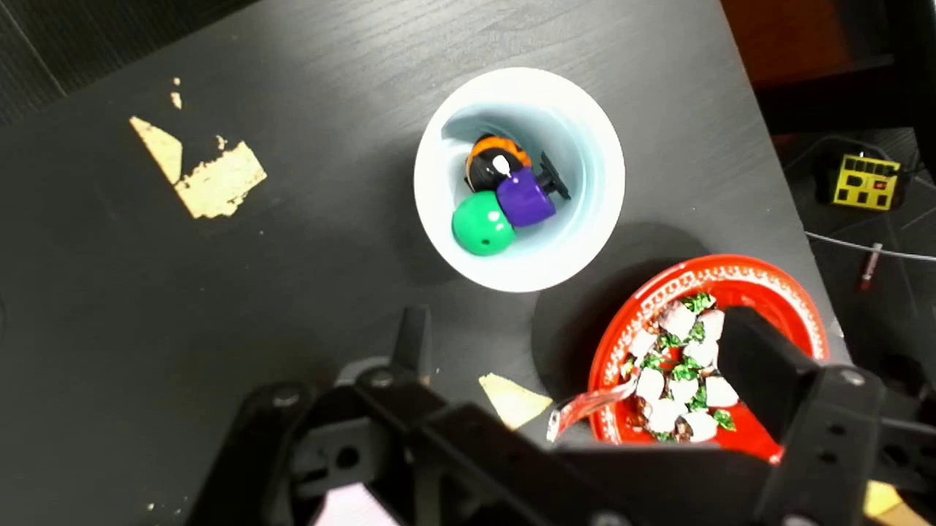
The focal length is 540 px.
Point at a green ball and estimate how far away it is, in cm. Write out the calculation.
Position in the image: (482, 222)
Edge pixels: (465, 199), (496, 254)
Apparent size = √((496 - 465)² + (254 - 199)²) = 63 px
True size ≈ 3.3 cm
Depth = focal length × true size / apparent size = 540 × 3.3 / 63 = 28.3 cm
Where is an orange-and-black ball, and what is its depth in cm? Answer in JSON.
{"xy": [489, 169], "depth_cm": 28.0}
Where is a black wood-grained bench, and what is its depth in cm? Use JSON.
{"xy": [352, 88], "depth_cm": 32.5}
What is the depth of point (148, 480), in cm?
34.3
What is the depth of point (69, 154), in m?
0.300
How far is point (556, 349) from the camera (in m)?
0.384
